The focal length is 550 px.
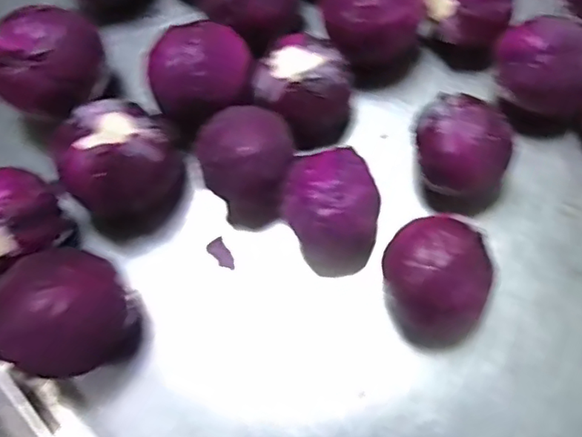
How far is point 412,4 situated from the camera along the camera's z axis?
547 mm

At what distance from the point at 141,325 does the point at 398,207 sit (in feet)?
0.929

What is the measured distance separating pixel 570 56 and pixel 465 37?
0.376 feet

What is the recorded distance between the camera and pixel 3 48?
1.786 ft

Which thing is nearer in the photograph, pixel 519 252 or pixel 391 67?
pixel 519 252

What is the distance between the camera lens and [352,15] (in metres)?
0.540

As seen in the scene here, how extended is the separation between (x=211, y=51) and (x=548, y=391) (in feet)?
1.477

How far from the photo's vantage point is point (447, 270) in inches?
17.20

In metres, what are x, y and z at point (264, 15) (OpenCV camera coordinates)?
(-0.026, -0.223, 0.586)

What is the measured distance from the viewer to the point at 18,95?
1.937 feet

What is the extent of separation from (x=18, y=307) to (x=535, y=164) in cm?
48.9

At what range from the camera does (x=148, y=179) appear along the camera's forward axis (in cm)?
55.0

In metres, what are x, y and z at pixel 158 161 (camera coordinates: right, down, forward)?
(-0.120, -0.058, 0.542)

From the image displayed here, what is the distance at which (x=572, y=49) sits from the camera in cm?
50.5

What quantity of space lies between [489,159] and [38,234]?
0.412 m

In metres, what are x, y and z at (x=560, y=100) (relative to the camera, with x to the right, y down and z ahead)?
(0.273, -0.119, 0.508)

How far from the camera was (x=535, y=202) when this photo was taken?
55.0 centimetres

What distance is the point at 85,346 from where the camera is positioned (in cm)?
49.5

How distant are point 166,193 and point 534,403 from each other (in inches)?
15.99
